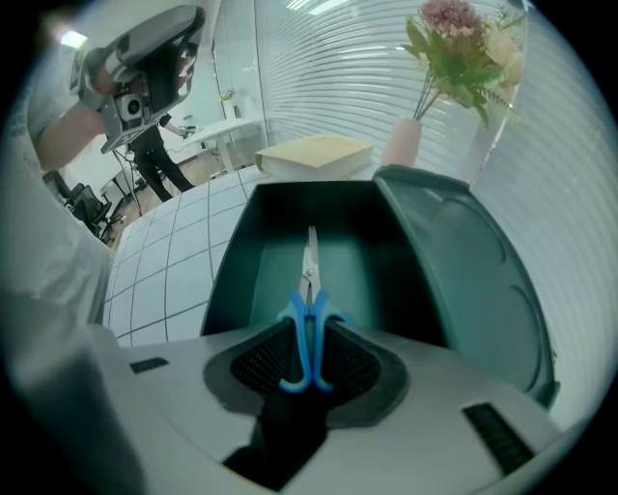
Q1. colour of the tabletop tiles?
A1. White

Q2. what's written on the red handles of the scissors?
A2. The handles are blue, no visible writing.

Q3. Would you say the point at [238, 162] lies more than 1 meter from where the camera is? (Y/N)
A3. Y

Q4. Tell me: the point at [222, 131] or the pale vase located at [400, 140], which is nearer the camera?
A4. The pale vase located at [400, 140]

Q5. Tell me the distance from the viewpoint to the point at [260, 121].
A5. Approx. 0.692 meters

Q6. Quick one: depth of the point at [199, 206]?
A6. Approx. 0.205 meters

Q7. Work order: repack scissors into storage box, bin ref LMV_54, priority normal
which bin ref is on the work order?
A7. The bin ref is LMV_54.

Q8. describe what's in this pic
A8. A gripper holds a pair of scissors over an open box on a tiled table, with a book, a vase of flowers and blinds behind it and a person in the background.

